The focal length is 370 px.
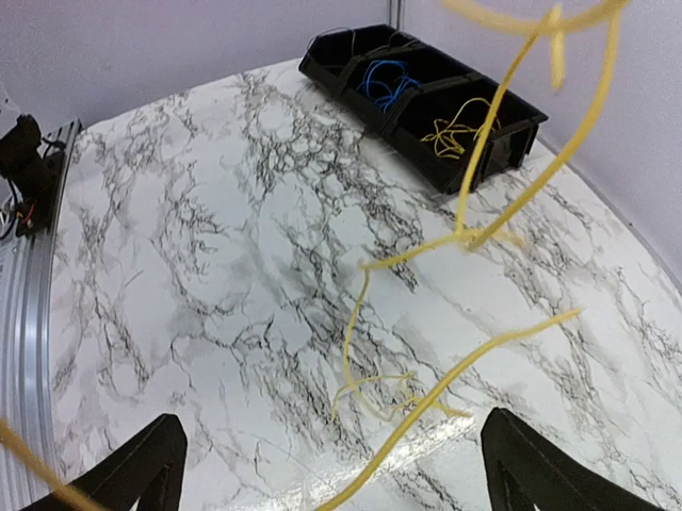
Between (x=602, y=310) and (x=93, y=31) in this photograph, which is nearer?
(x=602, y=310)

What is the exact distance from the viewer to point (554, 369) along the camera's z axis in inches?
11.10

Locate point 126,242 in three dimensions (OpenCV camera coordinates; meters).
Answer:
(-0.246, -0.013, 0.392)

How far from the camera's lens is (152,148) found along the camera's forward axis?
50.5 cm

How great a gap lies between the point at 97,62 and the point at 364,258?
64.2 centimetres

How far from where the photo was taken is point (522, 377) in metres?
0.282

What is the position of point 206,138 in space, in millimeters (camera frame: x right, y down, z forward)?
(-188, -169, 508)

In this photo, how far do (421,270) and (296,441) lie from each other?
197 mm

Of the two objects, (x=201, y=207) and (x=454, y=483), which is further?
(x=201, y=207)

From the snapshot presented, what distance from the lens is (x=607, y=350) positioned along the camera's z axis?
0.286 m

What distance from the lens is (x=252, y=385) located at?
0.953 feet

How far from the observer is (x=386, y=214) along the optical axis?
40.0 cm

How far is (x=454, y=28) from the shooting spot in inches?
23.10

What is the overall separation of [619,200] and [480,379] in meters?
0.358

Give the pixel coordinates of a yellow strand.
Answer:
(445,380)

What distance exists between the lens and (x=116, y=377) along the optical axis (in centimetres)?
29.2

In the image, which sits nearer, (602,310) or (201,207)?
(602,310)

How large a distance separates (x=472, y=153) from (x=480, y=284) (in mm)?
140
